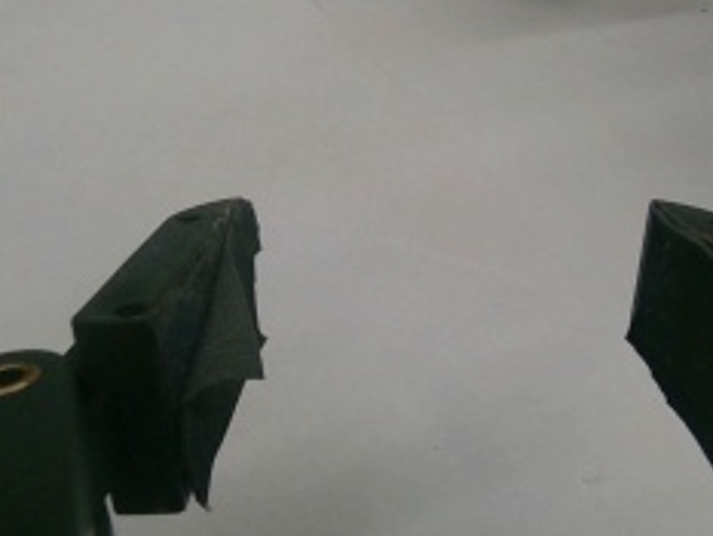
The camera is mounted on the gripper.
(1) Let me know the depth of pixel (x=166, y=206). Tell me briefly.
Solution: About 203mm.
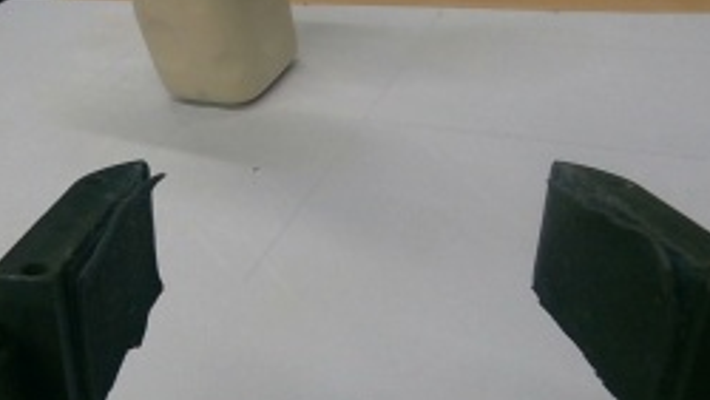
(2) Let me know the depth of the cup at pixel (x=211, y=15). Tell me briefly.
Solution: About 354mm.
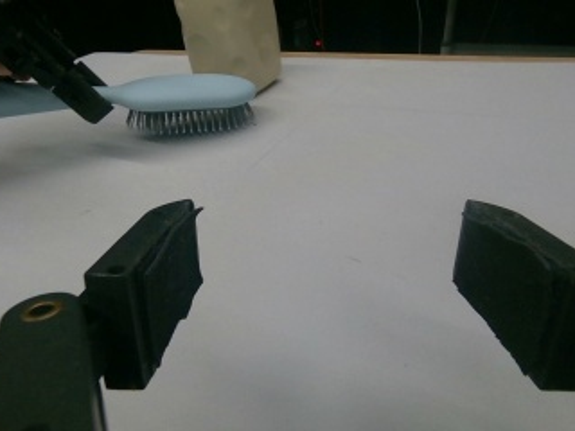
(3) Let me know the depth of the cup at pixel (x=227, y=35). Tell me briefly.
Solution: About 372mm.
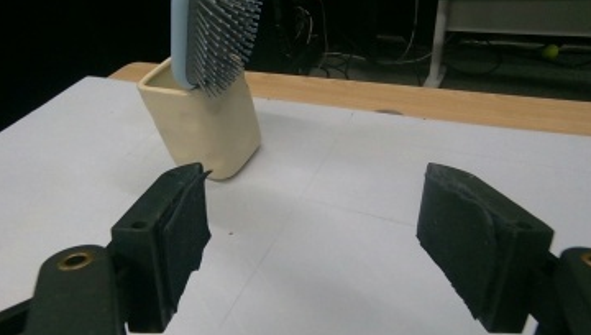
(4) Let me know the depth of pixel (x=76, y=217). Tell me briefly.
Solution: About 362mm.
